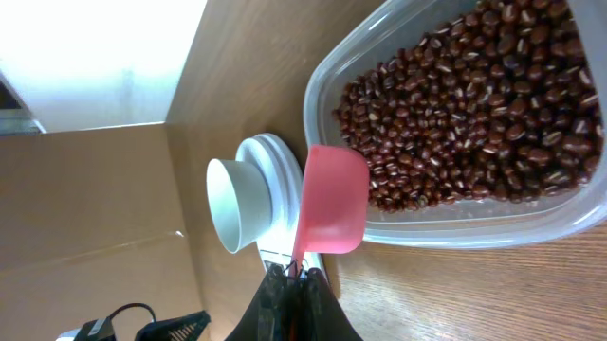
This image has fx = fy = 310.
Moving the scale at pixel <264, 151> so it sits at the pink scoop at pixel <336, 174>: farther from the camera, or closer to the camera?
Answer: Closer.
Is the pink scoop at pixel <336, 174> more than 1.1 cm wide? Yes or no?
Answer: Yes.
